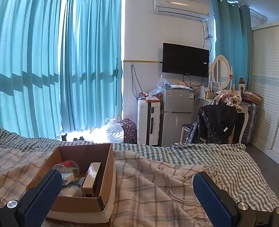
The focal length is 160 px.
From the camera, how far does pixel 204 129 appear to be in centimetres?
131.9

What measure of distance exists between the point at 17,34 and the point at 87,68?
1271 mm

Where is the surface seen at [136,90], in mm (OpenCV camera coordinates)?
(-41, -331, 2285)

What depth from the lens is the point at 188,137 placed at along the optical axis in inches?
52.56

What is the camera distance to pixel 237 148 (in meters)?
0.68

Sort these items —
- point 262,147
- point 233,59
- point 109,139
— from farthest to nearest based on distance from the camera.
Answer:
1. point 233,59
2. point 262,147
3. point 109,139

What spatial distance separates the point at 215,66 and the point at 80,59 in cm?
206.1

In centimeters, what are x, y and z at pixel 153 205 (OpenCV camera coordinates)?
(3.9, 22.2, 33.7)

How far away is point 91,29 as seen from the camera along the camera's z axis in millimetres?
2087

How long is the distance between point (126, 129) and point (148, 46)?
1.23 metres

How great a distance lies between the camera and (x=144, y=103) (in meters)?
1.92

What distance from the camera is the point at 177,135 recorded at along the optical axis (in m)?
2.06

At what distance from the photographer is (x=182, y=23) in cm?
205.2

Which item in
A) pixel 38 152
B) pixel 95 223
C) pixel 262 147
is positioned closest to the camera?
pixel 95 223

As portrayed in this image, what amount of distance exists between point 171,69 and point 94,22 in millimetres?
1352

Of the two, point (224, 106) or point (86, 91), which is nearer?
point (224, 106)

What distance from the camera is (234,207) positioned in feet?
0.21

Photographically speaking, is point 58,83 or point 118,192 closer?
point 118,192

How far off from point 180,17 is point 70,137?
245.8 centimetres

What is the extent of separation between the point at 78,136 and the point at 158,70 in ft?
4.99

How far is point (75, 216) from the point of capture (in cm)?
25.2

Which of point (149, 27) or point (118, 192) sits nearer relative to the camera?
point (118, 192)

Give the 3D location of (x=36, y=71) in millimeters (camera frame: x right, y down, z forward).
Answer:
(-1126, -494, 1439)
